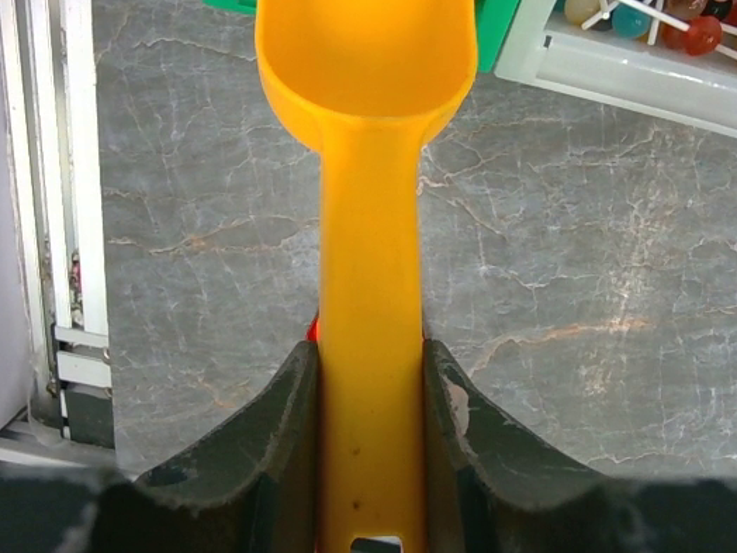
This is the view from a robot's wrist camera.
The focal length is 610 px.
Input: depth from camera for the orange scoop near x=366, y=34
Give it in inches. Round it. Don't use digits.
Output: Six inches
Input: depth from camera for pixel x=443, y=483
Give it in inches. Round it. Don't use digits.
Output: Three inches
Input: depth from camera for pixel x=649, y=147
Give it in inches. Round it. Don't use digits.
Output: Eleven inches
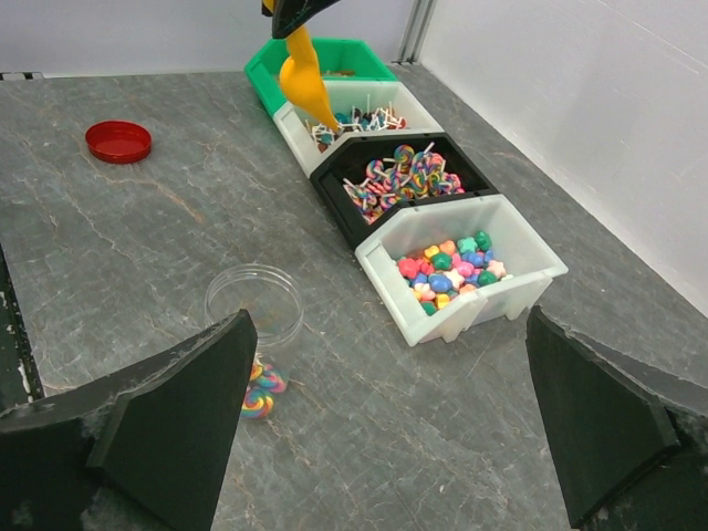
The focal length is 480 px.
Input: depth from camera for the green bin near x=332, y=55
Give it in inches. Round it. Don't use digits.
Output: Twenty-eight inches
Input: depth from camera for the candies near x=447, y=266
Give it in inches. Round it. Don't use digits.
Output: Twenty inches
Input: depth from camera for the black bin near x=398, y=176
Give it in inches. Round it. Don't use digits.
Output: Twenty-three inches
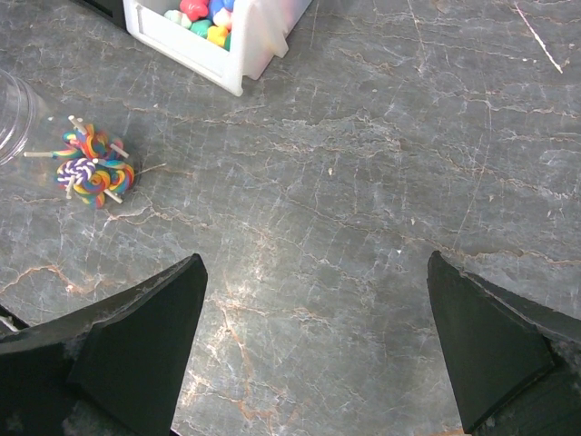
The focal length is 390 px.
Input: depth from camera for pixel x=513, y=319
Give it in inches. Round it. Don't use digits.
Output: Three inches
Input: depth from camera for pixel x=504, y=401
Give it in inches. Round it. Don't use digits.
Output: Three inches
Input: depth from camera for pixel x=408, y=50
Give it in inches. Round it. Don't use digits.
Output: Twelve inches
